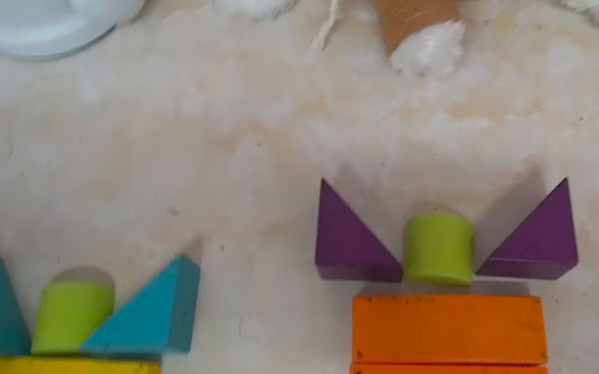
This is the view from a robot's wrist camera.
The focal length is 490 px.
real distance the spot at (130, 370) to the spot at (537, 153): 0.232m
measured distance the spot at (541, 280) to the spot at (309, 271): 0.117m
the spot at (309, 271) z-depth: 0.253m
